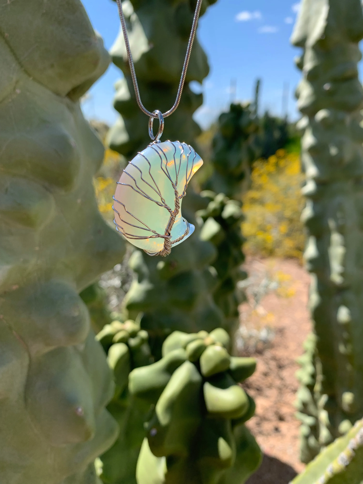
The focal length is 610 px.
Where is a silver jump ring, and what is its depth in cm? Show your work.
Position in the image: (160, 126)
Edges: (154, 142), (158, 109)
Apparent span = √((158 - 154)² + (142 - 109)²) = 33 px
Actual span ≈ 1.1 cm
Depth = focal length × actual span / apparent span = 610 × 1.1 / 33 = 20.3 cm
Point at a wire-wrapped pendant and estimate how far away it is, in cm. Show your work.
Position in the image: (156, 196)
Edges: (143, 249), (170, 141)
Apparent span = √((170 - 143)² + (249 - 141)²) = 111 px
Actual span ≈ 3.5 cm
Depth = focal length × actual span / apparent span = 610 × 3.5 / 111 = 19.2 cm
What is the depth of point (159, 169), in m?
0.192
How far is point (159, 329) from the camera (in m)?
0.308
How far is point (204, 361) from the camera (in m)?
0.221
